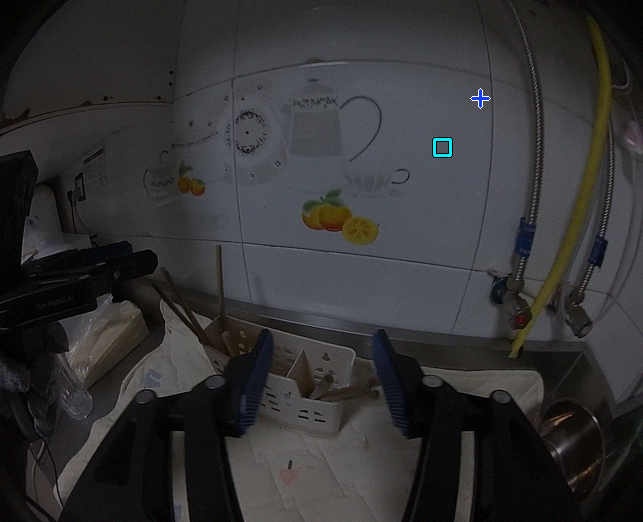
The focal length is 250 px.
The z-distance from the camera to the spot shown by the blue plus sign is 18 cm.
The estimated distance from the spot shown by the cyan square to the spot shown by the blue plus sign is 9 cm.
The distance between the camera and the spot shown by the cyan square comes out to 23 cm.
